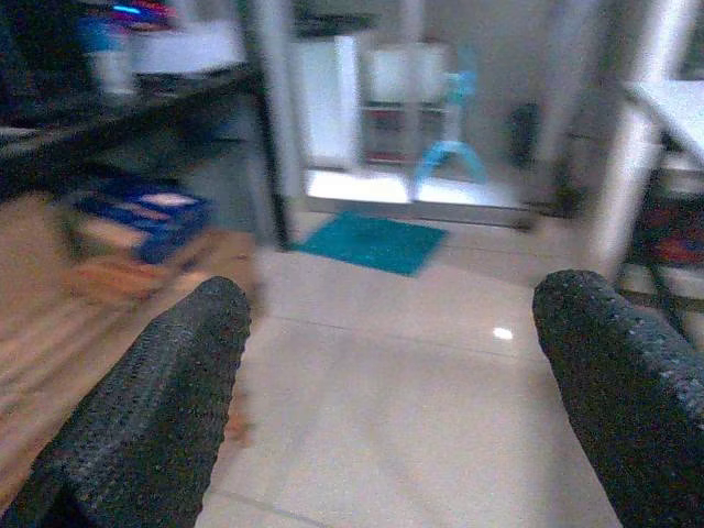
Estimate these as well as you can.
The spot at (674,64) appears at a camera distance of 40 inches.
The camera's distance to the spot at (545,333) comes out to 4 inches.
The camera is separated from the spot at (198,216) by 40 inches.
The straight-line distance between the spot at (110,221) and the spot at (198,216) is 7 inches.
The spot at (110,221) appears at a camera distance of 36 inches.
